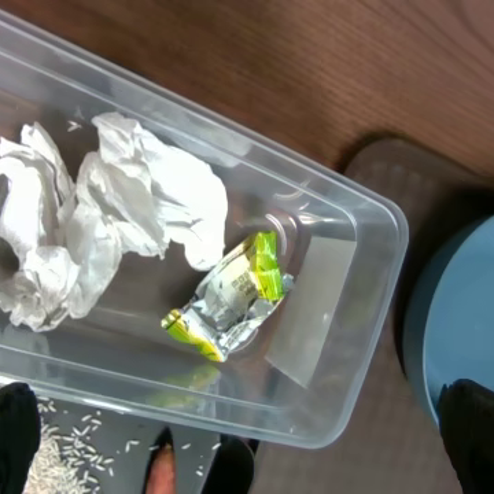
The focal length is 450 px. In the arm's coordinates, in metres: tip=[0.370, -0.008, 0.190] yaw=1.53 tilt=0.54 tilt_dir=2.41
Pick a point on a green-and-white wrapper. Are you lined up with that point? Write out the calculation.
Green-and-white wrapper: pixel (231, 294)
Spot straight below the gripper: (121, 287)
Error right in the image ~ 0.071 m
Error up in the image ~ -0.006 m
Image right, in the arm's axes = (cos(yaw), sin(yaw)) = (cos(1.53), sin(1.53)) = (0.041, 0.999)
Image up, in the arm's axes = (-sin(yaw), cos(yaw)) = (-0.999, 0.041)
Move = error right * image right + error up * image up = 0.071 * (0.041, 0.999) + (-0.006) * (-0.999, 0.041) = (0.009, 0.071) m
Target = tip + move = (0.370, -0.008) + (0.009, 0.071) = (0.379, 0.063) m
Length of the move = sqrt(0.009**2 + 0.071**2) = 0.072 m
Lined up (within 0.02 m)? 0.072 >= 0.02, so no
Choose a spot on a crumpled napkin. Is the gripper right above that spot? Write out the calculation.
Crumpled napkin: pixel (89, 212)
Spot straight below the gripper: (121, 287)
Error right in the image ~ -0.021 m
Error up in the image ~ 0.045 m
Image right, in the arm's axes = (cos(yaw), sin(yaw)) = (cos(1.53), sin(1.53)) = (0.041, 0.999)
Image up, in the arm's axes = (-sin(yaw), cos(yaw)) = (-0.999, 0.041)
Move = error right * image right + error up * image up = -0.021 * (0.041, 0.999) + 0.045 * (-0.999, 0.041) = (-0.046, -0.019) m
Target = tip + move = (0.370, -0.008) + (-0.046, -0.019) = (0.324, -0.027) m
Length of the move = sqrt((-0.046)**2 + (-0.019)**2) = 0.050 m
Lined up (within 0.02 m)? 0.050 >= 0.02, so no
